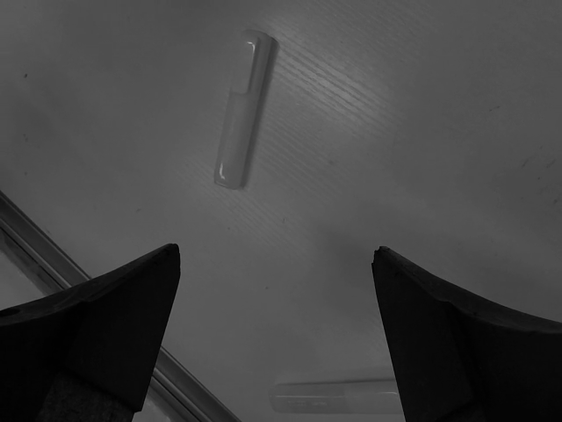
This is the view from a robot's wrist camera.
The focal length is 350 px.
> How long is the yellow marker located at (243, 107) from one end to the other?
118 millimeters
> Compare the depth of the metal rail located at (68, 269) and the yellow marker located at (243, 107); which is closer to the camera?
the yellow marker
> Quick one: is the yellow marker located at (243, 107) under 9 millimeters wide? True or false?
false
